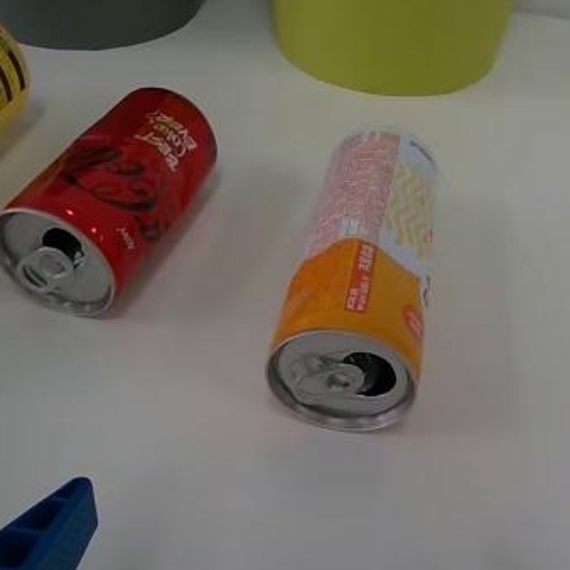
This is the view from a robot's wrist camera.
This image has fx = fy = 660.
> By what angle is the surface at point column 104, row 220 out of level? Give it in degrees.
roughly 46°
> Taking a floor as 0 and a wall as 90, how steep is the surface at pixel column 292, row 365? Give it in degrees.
roughly 88°
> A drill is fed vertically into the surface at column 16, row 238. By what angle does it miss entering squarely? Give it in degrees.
roughly 89°
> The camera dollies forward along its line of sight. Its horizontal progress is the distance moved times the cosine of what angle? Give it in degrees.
roughly 45°
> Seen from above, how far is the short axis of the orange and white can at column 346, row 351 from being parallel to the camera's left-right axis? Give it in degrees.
roughly 11°
